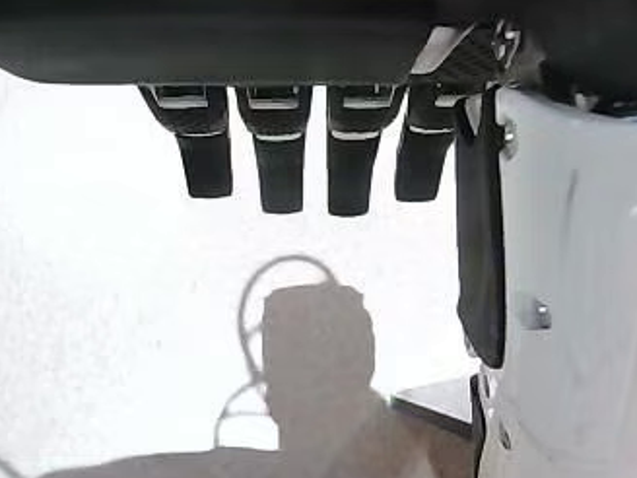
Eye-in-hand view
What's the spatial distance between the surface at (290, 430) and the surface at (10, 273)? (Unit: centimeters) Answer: 26.4cm.
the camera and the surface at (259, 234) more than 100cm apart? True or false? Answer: False.
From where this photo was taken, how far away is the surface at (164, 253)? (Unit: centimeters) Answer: 52.6cm.
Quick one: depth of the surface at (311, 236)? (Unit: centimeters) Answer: 53.1cm.
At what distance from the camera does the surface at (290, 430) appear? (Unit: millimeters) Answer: 478mm.
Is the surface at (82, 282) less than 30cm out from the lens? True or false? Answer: False.
